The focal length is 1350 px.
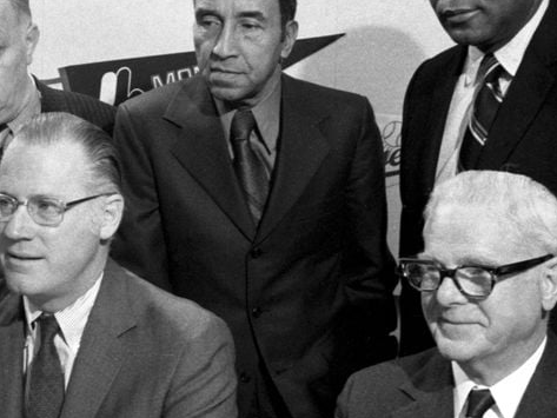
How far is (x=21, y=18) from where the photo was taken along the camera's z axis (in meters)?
3.28

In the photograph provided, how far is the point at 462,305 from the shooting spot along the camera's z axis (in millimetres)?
2291

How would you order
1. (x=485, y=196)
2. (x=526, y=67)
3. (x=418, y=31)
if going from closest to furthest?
1. (x=485, y=196)
2. (x=526, y=67)
3. (x=418, y=31)

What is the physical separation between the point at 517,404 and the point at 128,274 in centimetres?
76

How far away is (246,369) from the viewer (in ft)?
9.97

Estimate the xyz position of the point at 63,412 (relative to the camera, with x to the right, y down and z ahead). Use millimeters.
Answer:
(-378, 359, 2346)

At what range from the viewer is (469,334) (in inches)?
90.7

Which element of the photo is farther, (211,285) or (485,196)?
(211,285)

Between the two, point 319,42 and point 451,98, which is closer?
point 451,98

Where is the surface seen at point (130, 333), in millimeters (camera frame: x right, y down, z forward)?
(-269, 227, 2440)

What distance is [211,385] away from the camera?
94.9 inches

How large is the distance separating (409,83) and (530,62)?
2.36ft

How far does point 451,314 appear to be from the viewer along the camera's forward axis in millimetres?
2303

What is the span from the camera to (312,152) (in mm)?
3088

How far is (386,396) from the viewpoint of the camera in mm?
2378

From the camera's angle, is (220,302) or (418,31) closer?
(220,302)

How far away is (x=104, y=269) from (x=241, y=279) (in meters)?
0.56

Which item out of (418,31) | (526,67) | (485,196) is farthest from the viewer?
(418,31)

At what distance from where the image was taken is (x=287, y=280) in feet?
10.0

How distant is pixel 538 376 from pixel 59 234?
876 mm

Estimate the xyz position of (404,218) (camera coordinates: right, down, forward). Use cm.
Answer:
(29, 2, 313)

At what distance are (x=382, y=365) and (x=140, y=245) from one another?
816mm

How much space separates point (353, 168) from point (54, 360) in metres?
0.99
